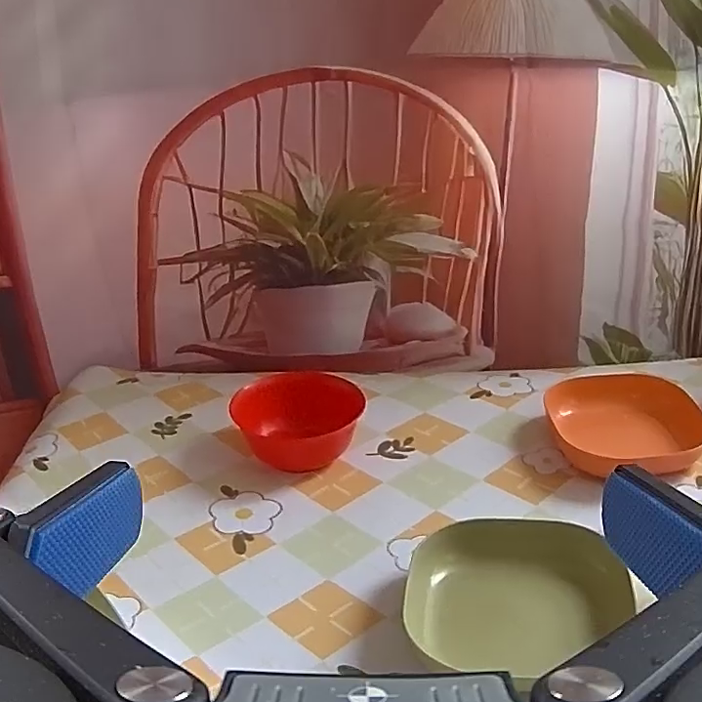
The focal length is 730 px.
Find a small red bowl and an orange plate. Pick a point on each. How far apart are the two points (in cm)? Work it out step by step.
Small red bowl: pixel (293, 419), depth: about 67.5 cm
Orange plate: pixel (607, 419), depth: about 67.0 cm
Gap across the image: about 30.0 cm
Depth gap = 67.5 - 67.0 = 0.5 cm
Total distance = sqrt(gap across the image^2 + depth gap^2) = sqrt(30.0^2 + 0.5^2) = 30.0 cm
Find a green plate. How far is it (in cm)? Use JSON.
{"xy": [499, 595], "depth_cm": 46.9}
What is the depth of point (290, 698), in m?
0.06
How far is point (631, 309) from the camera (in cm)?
91.6
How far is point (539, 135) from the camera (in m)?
0.81
